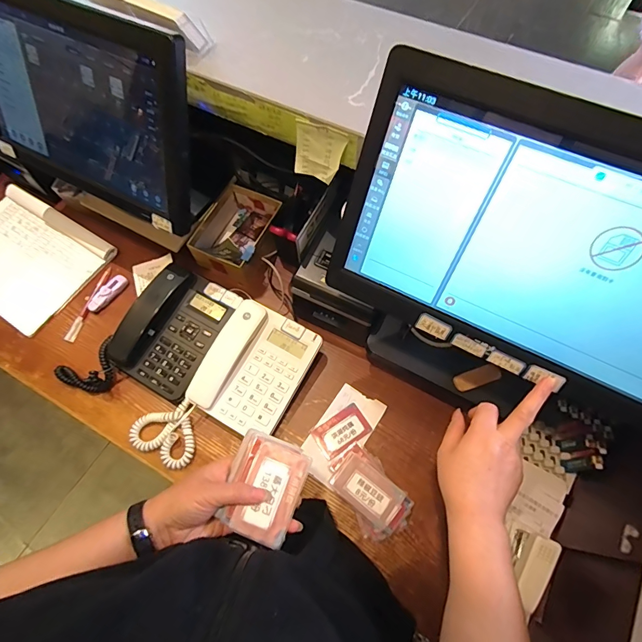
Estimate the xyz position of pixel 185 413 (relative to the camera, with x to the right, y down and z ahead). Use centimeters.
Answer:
(-21.8, 14.9, 62.3)

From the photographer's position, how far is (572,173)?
0.326 meters

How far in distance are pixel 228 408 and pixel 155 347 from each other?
0.172m

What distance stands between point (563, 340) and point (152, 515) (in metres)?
0.445

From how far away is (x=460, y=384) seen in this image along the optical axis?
0.566m

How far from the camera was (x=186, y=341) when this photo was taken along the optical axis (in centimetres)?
65.6

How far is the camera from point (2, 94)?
60.2 cm

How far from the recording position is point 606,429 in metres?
0.537

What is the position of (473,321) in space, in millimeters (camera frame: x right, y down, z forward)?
(167, 0, 425)

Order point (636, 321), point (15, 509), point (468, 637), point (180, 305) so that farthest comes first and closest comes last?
point (15, 509)
point (180, 305)
point (636, 321)
point (468, 637)

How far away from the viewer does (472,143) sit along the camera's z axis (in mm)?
344

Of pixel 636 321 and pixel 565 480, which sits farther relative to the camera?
pixel 565 480

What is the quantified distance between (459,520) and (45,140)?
2.525 feet

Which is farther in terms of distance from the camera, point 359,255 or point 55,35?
point 55,35

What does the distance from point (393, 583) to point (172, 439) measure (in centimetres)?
38.9

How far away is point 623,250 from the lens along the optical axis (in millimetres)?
335

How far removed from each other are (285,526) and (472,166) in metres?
0.393

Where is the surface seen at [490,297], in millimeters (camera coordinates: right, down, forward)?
(178, -24, 407)

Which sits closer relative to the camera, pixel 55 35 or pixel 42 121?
pixel 55 35

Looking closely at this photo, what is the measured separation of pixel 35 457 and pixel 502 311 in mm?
1696

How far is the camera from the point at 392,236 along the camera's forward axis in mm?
421

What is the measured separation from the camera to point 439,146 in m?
0.356

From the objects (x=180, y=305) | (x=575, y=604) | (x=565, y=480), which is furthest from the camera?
(x=180, y=305)
